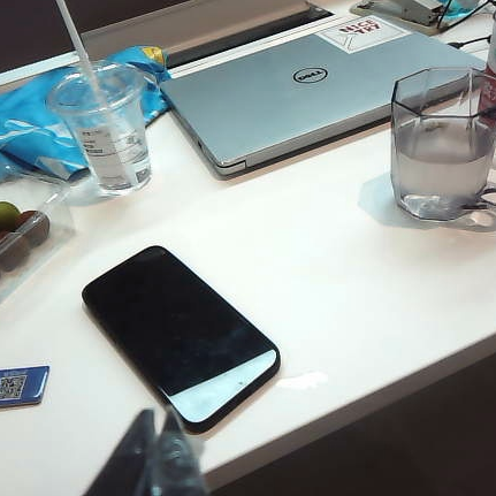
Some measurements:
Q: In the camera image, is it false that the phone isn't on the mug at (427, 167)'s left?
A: yes
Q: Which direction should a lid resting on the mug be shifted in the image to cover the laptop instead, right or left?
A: left
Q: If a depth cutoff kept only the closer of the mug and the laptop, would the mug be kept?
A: yes
